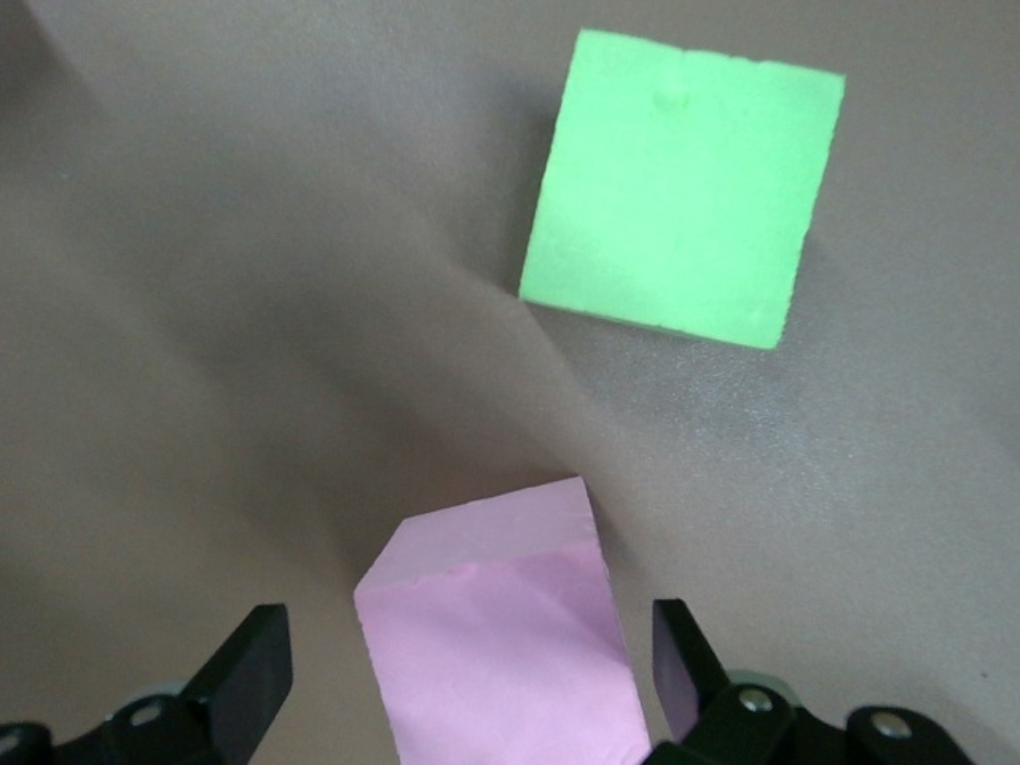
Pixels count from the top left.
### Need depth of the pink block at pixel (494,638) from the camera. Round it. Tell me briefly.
6 in from the camera.

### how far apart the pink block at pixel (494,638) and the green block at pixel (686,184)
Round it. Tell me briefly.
Best guess: 4 in.

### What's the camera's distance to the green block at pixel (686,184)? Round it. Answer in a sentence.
The depth is 5 in.

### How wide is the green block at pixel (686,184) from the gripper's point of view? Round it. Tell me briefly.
2 in or so.

